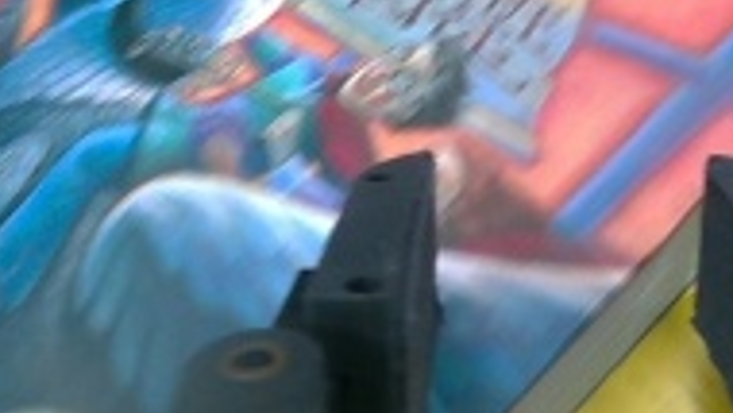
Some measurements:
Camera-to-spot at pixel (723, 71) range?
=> 103 mm
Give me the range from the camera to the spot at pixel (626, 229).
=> 97 mm
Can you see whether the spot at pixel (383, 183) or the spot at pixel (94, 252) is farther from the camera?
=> the spot at pixel (94, 252)
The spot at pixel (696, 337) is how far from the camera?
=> 108 mm
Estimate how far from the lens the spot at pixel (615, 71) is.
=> 111 mm
